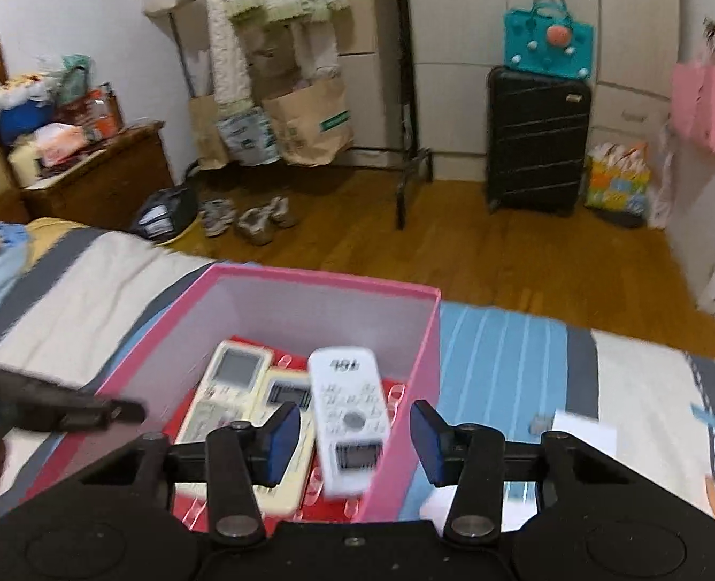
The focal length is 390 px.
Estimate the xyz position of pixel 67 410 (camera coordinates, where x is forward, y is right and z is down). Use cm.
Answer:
(16.4, -15.5, 6.1)

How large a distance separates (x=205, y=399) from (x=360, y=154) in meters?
1.563

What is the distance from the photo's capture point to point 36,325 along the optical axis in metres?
0.493

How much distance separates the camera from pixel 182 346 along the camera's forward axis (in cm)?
32.3

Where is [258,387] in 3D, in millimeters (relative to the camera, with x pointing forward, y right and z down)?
(327, -85, 82)

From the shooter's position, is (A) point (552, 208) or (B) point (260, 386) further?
(A) point (552, 208)

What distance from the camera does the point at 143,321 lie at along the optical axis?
1.527ft

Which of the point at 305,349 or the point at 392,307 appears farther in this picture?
the point at 305,349

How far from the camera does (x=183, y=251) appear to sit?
1053 millimetres

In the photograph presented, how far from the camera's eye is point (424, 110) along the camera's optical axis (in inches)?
57.33

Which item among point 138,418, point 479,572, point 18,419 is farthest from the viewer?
point 138,418

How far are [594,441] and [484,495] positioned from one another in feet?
0.828

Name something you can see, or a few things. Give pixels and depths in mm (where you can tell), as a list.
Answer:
- white card (585, 429)
- box (306, 314): 334 mm
- white remote (351, 420): 292 mm

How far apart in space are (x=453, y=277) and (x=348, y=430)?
3.083ft

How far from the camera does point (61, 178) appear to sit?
2.617 ft

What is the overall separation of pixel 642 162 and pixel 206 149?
5.943 feet

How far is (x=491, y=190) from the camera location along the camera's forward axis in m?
1.393

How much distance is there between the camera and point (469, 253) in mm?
1248
